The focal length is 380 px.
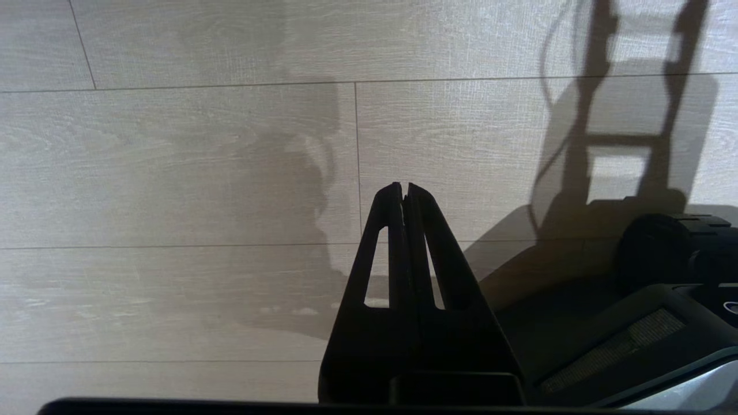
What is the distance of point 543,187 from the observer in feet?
1.471

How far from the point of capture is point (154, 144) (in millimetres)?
435

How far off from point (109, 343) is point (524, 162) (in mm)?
635

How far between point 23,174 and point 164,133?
19.4cm

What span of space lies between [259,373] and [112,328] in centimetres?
22.4

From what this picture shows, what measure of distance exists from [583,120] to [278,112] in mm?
340

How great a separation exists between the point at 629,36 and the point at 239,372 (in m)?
0.658

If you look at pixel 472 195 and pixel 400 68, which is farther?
pixel 472 195

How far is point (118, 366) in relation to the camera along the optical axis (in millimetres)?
570

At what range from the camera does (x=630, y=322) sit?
0.294 meters

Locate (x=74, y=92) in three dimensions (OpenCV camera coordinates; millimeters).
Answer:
(-331, -131, 414)

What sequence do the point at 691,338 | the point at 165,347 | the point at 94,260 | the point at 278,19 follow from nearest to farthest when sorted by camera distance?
the point at 691,338
the point at 278,19
the point at 94,260
the point at 165,347

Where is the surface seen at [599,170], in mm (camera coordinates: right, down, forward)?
(270, -46, 439)

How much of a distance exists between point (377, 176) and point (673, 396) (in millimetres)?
322

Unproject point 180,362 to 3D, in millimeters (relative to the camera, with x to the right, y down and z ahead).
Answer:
(-288, 232, 564)

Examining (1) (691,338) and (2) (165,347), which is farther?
(2) (165,347)

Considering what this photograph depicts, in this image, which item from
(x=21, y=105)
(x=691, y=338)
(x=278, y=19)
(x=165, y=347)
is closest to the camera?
(x=691, y=338)

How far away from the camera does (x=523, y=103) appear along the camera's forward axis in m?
0.410

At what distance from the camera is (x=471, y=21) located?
38.0cm

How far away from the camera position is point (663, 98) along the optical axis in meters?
0.406

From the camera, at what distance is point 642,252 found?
428 mm

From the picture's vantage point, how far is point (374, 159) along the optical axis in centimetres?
43.8

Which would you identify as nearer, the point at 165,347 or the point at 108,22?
the point at 108,22
